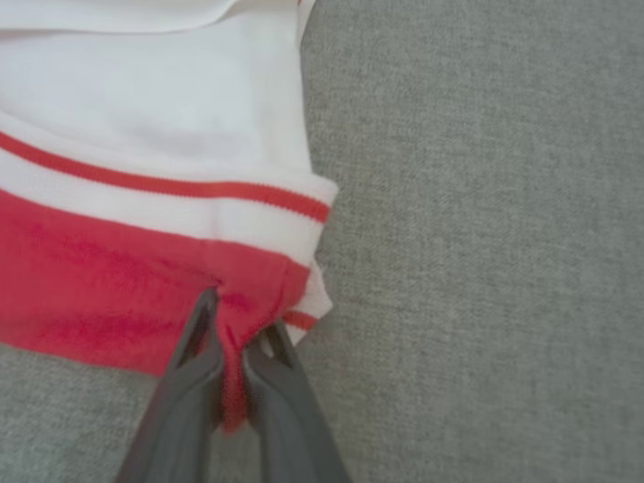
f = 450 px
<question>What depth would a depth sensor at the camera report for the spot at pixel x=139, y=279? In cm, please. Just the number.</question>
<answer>9.8</answer>
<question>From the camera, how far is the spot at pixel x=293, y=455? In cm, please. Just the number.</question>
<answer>6.1</answer>
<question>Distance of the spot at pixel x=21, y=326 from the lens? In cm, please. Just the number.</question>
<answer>9.1</answer>
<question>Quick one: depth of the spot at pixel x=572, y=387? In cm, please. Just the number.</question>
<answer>10.8</answer>
